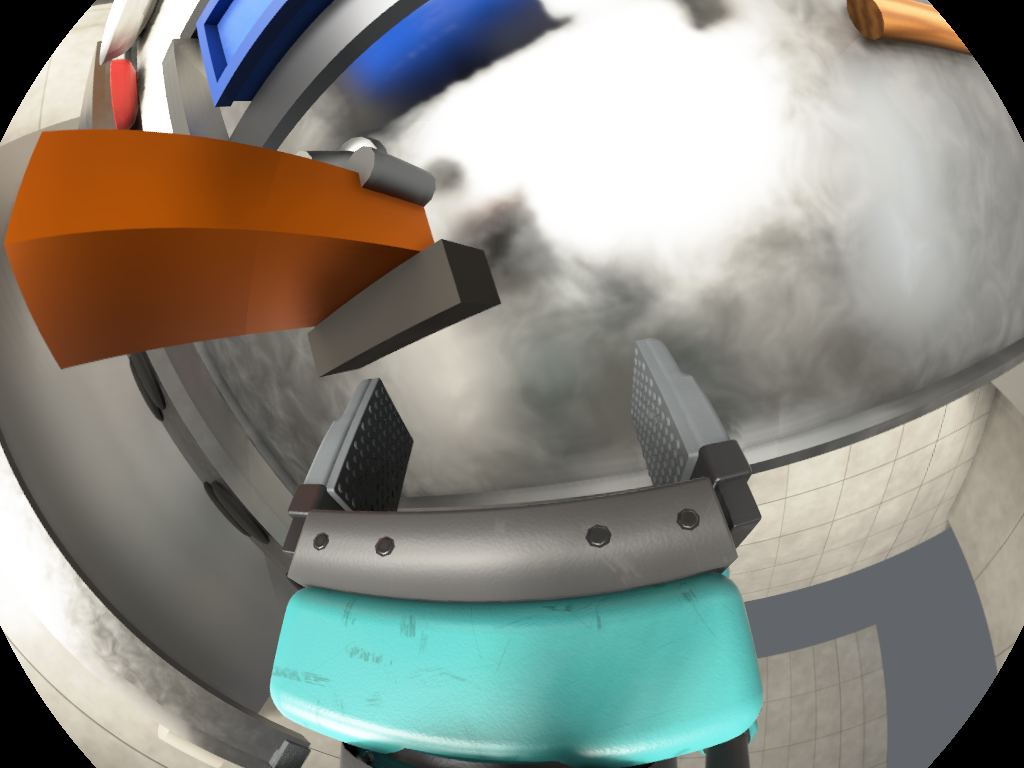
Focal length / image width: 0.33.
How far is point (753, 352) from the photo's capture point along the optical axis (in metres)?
0.192

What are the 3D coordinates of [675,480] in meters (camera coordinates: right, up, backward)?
(0.045, -0.027, -0.084)

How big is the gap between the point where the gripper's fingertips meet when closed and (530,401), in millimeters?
140

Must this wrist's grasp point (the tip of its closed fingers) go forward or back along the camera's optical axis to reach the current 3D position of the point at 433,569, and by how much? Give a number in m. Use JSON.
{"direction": "back", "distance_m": 0.074}

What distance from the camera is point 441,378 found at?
0.287m

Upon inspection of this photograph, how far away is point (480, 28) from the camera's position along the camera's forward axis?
0.436 feet

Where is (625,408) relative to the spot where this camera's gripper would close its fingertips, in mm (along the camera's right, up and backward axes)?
(86, -13, -116)

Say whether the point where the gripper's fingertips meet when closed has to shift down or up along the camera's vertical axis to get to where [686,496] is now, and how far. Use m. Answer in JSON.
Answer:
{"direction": "down", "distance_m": 0.017}

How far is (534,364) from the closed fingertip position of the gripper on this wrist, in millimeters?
124

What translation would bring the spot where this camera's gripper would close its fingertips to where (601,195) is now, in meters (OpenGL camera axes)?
(0.054, 0.117, -0.046)

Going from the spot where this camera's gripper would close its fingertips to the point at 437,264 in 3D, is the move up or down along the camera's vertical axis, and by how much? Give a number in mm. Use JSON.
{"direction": "up", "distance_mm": 48}

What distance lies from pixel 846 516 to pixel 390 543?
7.472 feet

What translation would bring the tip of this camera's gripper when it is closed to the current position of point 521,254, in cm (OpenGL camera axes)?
(0.7, 9.0, -8.1)

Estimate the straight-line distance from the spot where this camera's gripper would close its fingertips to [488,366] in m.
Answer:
0.137

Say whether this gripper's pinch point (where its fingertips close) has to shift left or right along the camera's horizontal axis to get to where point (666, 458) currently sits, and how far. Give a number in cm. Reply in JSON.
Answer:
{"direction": "right", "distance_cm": 4.5}

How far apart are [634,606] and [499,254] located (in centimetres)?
21.3

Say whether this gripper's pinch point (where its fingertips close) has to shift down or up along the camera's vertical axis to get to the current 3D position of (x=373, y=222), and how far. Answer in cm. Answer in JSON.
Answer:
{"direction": "up", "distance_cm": 5.8}

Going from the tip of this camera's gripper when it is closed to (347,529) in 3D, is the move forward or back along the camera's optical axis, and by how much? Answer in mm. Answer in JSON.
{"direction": "back", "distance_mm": 65}

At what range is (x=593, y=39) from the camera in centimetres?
12.3

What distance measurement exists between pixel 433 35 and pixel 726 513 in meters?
0.295
